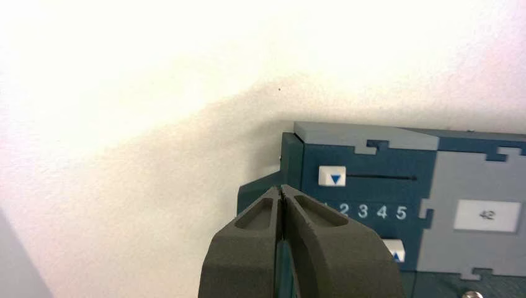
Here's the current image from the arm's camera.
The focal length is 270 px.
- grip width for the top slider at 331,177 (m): 0.02
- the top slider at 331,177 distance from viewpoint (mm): 197
